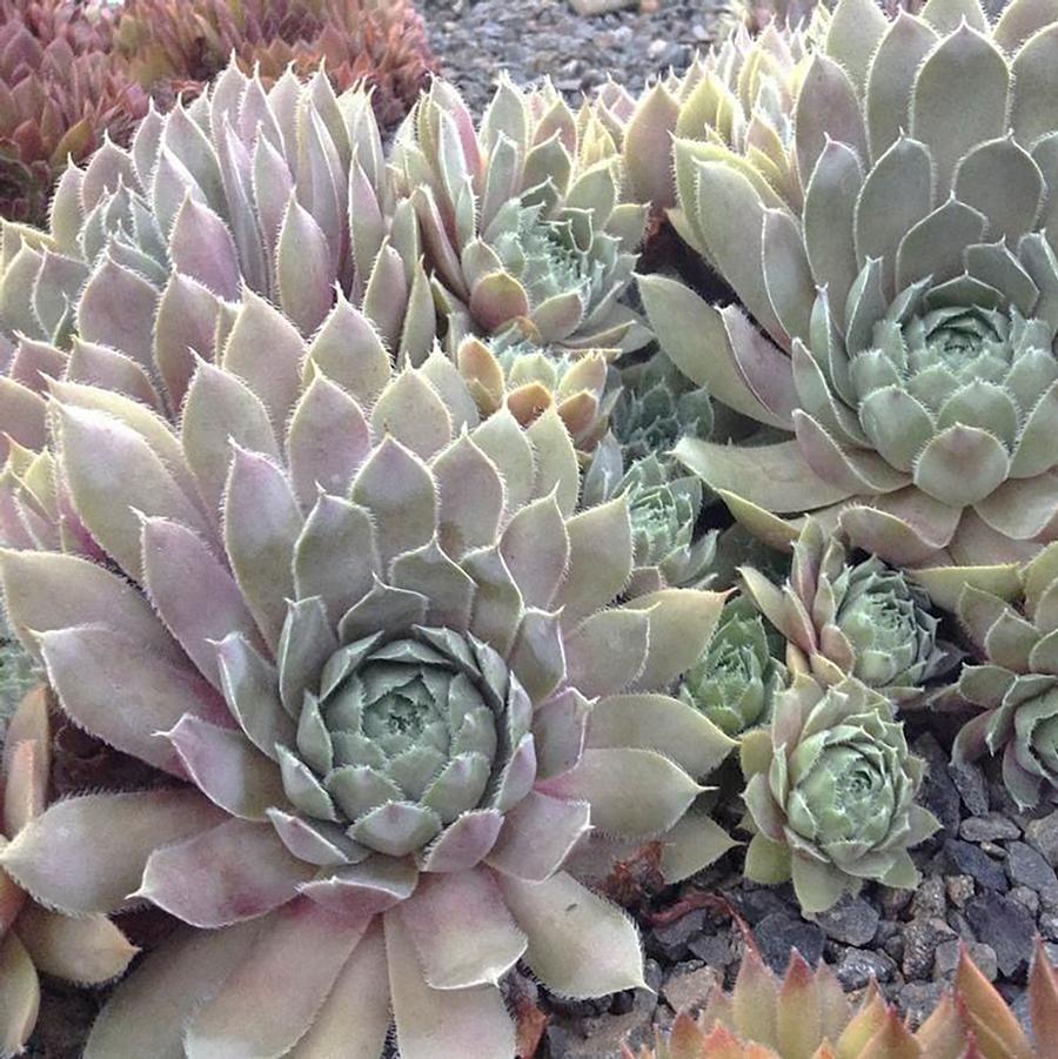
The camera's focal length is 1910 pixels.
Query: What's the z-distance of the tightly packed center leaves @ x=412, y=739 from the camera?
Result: about 29.5 cm
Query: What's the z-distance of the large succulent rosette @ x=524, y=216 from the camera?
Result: about 37.4 cm
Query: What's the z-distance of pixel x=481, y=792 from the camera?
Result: about 29.6 cm
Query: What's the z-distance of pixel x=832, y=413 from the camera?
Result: about 35.2 cm
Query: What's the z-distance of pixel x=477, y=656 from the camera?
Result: about 29.8 cm
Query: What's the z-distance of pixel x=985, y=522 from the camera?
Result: about 34.9 cm
